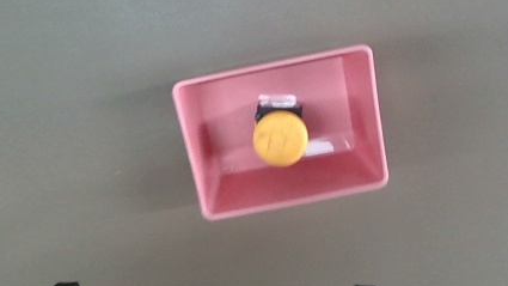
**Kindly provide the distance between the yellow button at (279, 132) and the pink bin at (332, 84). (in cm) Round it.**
10 centimetres

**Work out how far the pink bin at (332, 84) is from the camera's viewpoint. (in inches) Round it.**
16 inches

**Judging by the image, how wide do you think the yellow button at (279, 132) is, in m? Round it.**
0.04 metres

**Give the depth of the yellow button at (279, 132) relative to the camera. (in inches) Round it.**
13 inches

